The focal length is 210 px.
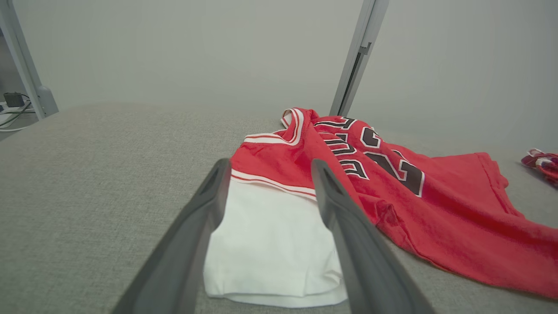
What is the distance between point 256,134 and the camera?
33.7cm

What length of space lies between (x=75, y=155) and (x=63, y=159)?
1.2 centimetres

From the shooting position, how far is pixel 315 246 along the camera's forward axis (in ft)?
0.591

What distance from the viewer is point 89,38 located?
59.6cm

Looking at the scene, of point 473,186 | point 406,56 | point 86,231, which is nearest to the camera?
point 86,231

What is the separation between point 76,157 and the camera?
0.244 m

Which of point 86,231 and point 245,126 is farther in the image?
point 245,126

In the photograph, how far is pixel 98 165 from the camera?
0.775 ft

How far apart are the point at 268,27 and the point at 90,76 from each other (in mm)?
588

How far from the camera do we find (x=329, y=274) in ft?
0.547

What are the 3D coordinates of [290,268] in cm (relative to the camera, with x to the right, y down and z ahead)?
(1.0, 9.3, 16.8)

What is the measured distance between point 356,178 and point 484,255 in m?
0.134

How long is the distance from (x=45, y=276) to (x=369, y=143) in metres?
0.341

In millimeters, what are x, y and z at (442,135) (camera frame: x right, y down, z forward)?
(598, -59, 761)

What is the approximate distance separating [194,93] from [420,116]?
0.773m

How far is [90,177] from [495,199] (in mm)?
492

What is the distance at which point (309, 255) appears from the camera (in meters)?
0.176

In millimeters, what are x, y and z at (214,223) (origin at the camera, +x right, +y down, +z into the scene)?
(-24, 27, 81)

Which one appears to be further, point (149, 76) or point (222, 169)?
point (149, 76)

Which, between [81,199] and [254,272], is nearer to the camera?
[254,272]

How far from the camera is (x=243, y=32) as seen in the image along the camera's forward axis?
59.4cm

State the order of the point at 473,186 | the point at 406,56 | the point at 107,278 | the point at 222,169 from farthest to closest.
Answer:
1. the point at 406,56
2. the point at 473,186
3. the point at 107,278
4. the point at 222,169

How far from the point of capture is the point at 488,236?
0.718 feet
